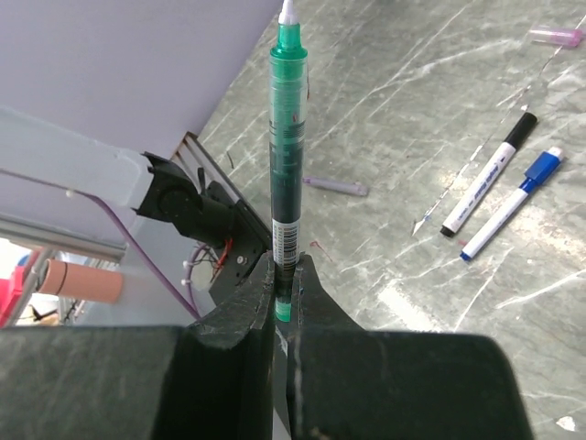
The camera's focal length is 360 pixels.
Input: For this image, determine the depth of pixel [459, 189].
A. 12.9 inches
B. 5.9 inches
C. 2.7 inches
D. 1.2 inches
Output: A
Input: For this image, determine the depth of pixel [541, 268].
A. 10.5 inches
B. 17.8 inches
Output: A
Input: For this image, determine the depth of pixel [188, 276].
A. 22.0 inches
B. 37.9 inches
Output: A
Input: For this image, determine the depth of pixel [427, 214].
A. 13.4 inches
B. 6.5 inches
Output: A
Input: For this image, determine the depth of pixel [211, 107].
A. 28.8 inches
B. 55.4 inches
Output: A
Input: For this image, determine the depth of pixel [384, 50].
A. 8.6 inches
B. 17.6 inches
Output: B
